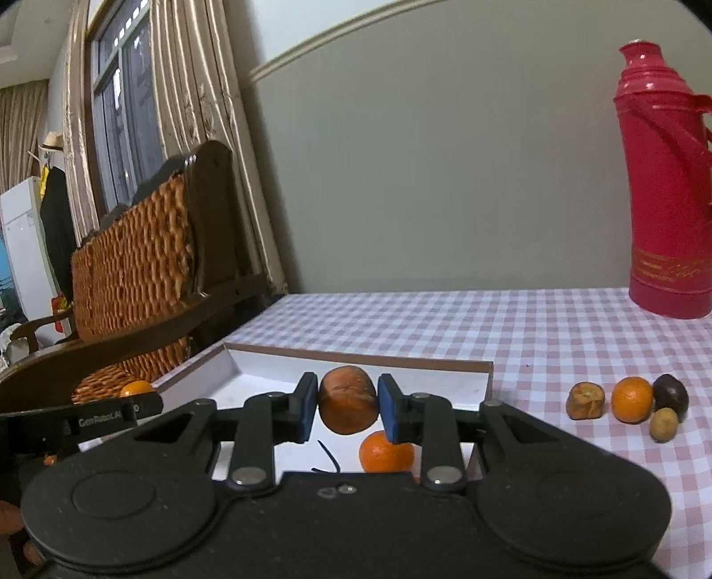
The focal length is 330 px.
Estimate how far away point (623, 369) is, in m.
0.235
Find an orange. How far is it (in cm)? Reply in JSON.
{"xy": [386, 451], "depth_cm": 20.3}
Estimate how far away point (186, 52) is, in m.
0.608
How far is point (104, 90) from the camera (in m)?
1.312
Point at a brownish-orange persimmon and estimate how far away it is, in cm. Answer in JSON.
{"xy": [348, 398], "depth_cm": 12.5}
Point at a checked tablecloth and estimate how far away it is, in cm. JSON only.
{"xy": [534, 329], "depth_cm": 36.0}
